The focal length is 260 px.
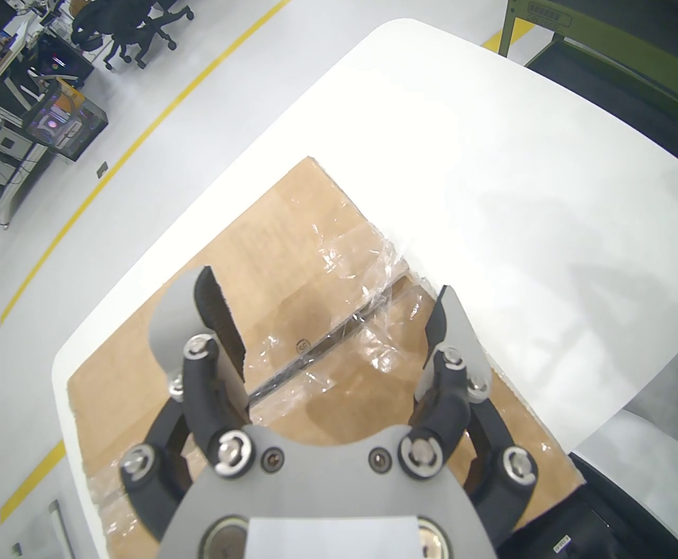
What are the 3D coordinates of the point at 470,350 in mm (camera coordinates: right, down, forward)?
(51, 25, 91)

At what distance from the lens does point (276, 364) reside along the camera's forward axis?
155 millimetres

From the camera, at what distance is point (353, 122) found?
0.38 m

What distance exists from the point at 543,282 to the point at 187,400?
322 mm

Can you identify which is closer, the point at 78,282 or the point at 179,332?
the point at 179,332

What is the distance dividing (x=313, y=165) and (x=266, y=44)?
6.484ft

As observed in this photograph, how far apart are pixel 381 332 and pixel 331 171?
0.30 metres

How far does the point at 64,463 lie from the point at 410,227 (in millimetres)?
2076

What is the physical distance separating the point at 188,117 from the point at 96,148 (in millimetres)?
1007

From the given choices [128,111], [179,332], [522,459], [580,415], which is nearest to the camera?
[522,459]

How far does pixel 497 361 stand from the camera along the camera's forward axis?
25.0 centimetres

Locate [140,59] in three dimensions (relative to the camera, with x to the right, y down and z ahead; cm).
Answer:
(-161.5, -189.5, 196.2)

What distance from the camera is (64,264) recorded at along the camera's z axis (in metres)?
1.64

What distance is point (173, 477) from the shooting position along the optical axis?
6.8 centimetres

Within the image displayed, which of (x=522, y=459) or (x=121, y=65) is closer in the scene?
(x=522, y=459)

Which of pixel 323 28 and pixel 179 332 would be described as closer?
pixel 179 332

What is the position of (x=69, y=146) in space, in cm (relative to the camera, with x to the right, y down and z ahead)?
(-210.1, -109.3, 186.1)

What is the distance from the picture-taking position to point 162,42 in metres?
1.99

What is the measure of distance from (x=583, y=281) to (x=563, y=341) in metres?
0.07

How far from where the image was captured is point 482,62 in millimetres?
335

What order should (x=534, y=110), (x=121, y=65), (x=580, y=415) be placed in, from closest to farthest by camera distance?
(x=580, y=415), (x=534, y=110), (x=121, y=65)

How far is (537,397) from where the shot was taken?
23.0 cm

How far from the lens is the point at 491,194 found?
0.29m
